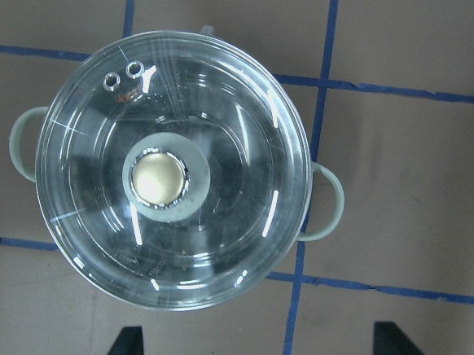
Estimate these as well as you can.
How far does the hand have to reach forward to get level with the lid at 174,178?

11.9 centimetres.

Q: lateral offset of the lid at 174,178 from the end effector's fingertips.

Left: 5.1 centimetres.

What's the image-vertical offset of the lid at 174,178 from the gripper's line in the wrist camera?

Up: 5.7 centimetres.

